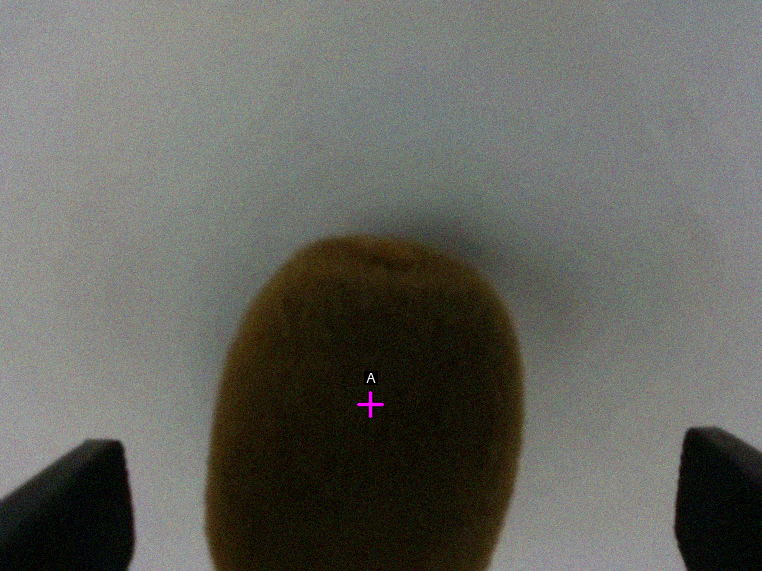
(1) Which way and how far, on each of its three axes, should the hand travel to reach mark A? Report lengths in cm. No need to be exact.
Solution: Left by 0 cm, up by 1 cm, forward by 0 cm
